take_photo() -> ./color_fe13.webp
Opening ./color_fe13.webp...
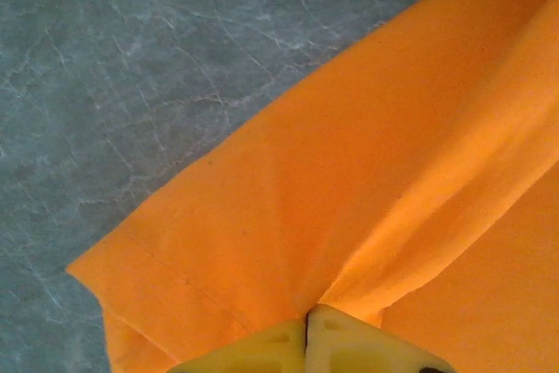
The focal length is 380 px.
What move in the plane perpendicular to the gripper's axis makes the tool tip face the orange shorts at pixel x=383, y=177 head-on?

0.9in right; 1.0in up

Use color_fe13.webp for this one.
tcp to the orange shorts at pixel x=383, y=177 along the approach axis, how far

around 1.4in

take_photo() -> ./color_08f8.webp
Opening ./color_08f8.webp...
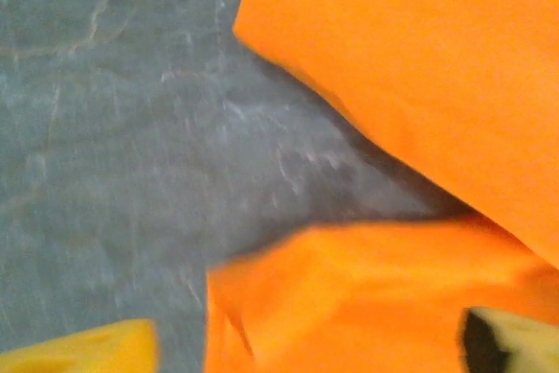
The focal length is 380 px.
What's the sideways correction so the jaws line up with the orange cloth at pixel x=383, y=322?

1.7in right

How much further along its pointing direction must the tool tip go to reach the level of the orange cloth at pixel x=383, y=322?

around 3.3in

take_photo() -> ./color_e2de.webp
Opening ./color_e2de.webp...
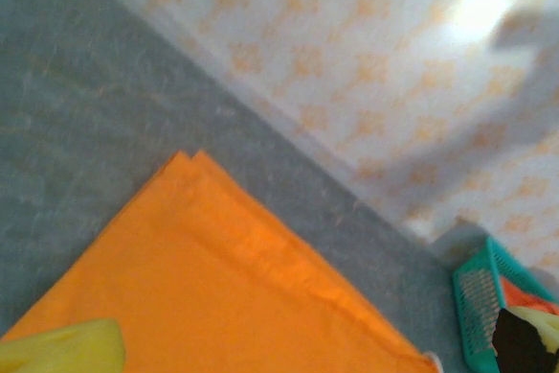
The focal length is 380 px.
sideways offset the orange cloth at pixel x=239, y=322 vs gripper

2.5in left

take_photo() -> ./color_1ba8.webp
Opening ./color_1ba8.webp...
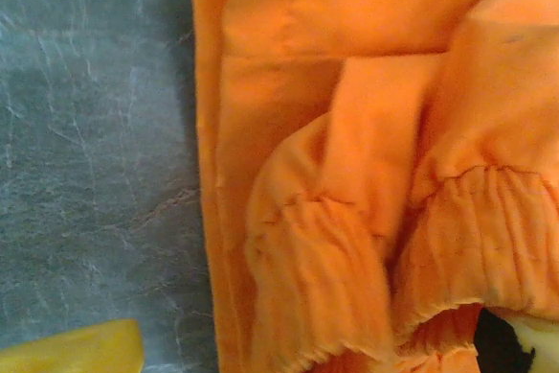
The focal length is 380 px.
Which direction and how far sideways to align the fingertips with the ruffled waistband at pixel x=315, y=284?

0.1in right

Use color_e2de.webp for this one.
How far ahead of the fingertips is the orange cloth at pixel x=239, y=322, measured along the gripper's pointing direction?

around 7.8in

